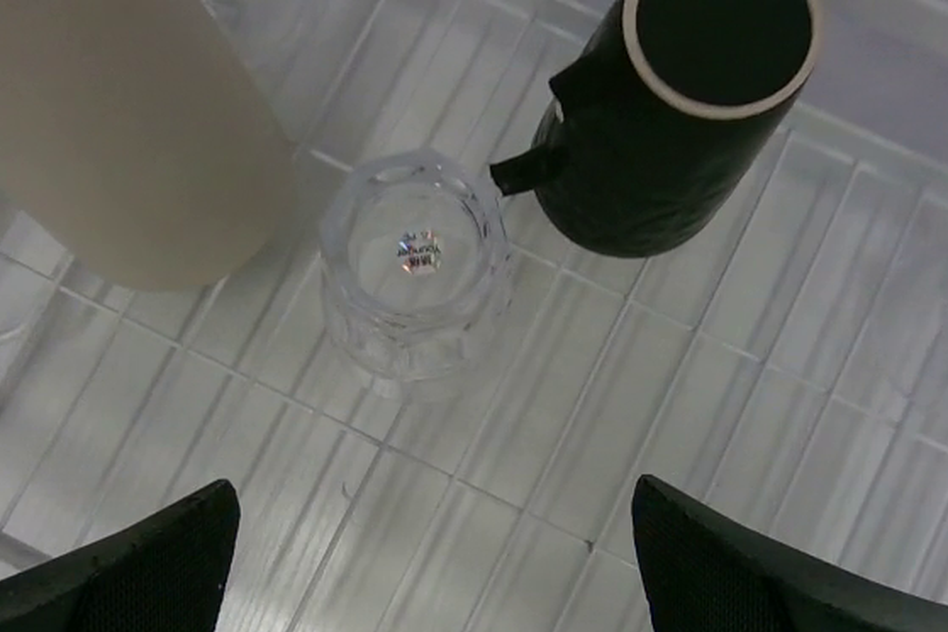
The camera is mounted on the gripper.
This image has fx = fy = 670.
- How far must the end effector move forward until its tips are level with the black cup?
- 7.9 centimeters more.
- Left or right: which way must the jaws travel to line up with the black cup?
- Confirmed: right.
